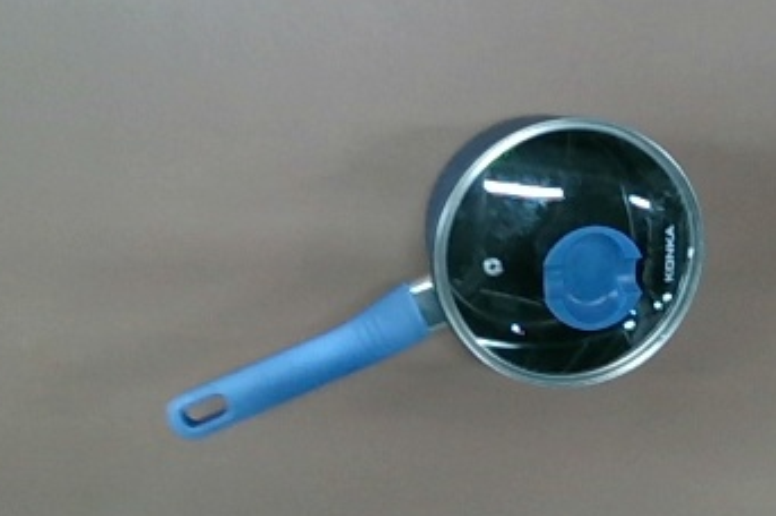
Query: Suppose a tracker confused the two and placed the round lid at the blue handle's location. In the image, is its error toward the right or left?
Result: Left.
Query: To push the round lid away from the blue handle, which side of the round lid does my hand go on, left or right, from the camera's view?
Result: Left.
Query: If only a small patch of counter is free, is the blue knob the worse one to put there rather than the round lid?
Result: No.
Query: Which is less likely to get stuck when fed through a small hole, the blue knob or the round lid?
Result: The blue knob.
